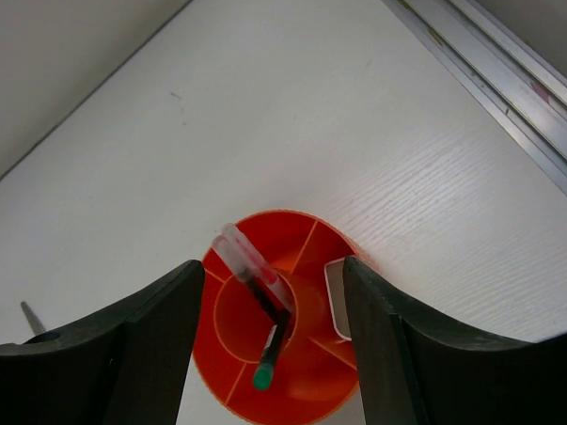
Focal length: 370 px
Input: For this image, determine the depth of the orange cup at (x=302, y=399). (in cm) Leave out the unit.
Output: 28.8
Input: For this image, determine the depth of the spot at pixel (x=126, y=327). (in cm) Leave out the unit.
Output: 8.1
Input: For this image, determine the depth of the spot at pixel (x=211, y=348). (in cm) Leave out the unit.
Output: 29.0
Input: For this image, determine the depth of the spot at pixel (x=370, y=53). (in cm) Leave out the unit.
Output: 38.3
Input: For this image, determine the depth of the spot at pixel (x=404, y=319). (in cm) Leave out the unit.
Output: 8.3
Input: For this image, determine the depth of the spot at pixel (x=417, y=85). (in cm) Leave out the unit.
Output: 35.3
